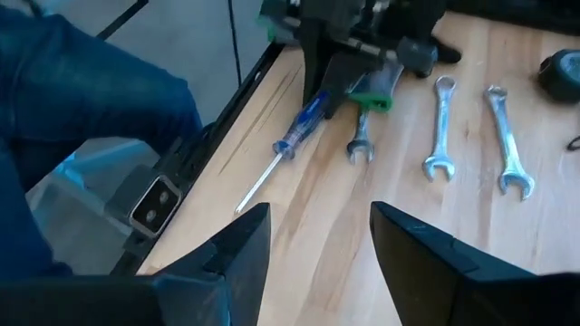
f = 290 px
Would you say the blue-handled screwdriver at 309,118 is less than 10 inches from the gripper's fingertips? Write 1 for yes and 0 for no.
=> 1
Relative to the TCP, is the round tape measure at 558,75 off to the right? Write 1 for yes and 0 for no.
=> 1
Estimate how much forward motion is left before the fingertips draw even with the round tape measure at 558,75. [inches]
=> 9.4 inches.
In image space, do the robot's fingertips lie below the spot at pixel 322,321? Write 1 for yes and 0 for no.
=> 0.
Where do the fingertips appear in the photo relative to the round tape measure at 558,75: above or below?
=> Below.
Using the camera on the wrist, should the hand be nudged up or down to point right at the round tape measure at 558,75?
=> Up.
